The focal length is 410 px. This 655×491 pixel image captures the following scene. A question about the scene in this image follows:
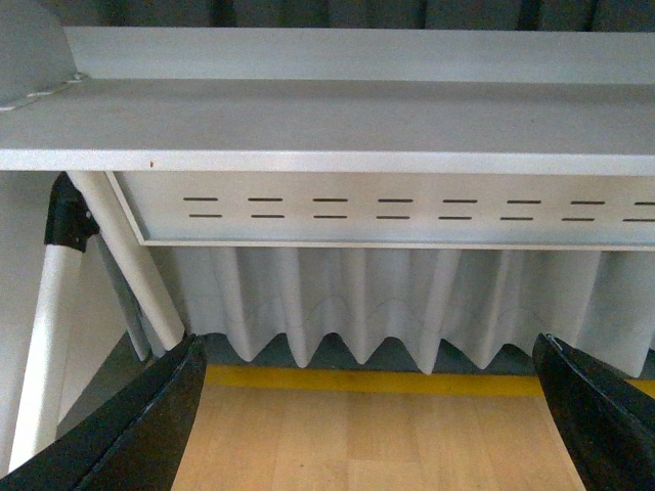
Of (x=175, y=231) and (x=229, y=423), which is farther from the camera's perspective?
(x=229, y=423)

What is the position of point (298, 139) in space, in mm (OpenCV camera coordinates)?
(-26, -100, 367)

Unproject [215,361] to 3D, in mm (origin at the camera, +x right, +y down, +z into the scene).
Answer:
(-230, 227, 839)

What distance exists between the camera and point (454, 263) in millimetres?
663

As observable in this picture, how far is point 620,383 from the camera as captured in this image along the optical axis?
7.8 cm

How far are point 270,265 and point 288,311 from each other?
8.9 cm

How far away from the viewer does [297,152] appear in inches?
13.59

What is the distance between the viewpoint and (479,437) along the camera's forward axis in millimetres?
699

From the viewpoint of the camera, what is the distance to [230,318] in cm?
72.4

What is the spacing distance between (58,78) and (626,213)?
29.36 inches

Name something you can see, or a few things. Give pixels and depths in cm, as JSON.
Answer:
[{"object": "light wooden floor", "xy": [358, 450], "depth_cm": 68.3}]

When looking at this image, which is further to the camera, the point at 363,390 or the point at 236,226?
the point at 363,390

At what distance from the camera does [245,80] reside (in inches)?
19.91

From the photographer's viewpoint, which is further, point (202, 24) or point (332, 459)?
point (332, 459)

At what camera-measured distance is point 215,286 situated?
74.2 centimetres

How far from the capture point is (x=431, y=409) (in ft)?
2.441

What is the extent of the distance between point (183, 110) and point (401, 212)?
28.8 centimetres

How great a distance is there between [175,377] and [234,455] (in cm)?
68.2
